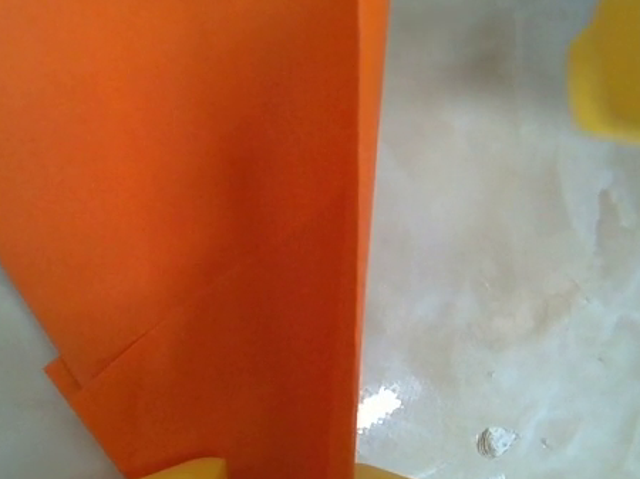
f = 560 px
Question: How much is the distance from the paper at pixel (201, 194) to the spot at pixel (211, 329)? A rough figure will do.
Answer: around 0.02 metres

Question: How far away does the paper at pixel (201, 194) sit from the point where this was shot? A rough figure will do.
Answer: around 0.09 metres

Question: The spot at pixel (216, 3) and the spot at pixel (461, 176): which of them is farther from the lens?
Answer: the spot at pixel (461, 176)

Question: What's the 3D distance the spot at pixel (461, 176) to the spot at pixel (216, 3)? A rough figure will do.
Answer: around 0.06 metres

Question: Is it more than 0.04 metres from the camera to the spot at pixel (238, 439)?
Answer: yes

